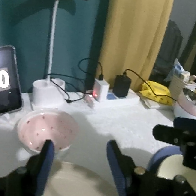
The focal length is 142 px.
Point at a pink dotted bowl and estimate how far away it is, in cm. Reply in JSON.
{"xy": [47, 131], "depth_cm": 31.9}
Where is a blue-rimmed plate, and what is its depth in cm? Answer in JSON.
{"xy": [161, 156], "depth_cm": 21.2}
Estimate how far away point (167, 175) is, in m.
0.186
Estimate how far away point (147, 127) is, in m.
0.386
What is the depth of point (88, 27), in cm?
37.5
